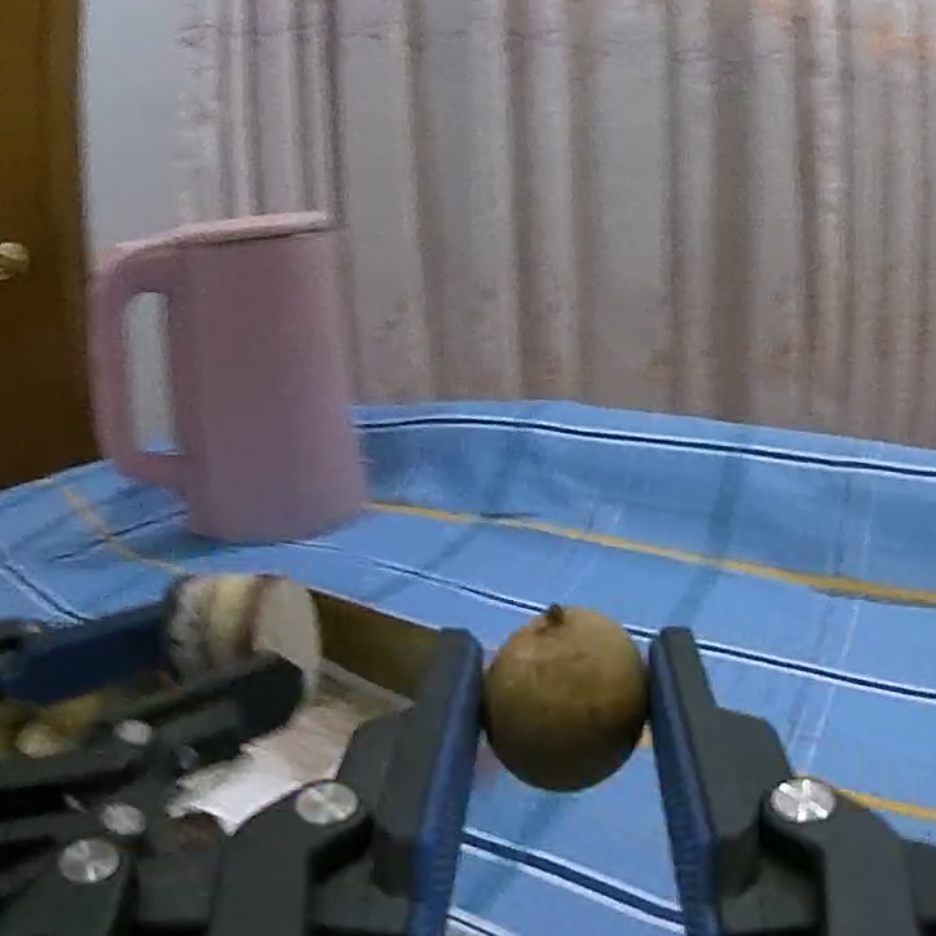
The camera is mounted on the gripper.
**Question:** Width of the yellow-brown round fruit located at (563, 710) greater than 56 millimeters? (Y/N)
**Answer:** N

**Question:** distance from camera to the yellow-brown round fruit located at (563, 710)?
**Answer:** Roughly 4.3 inches.

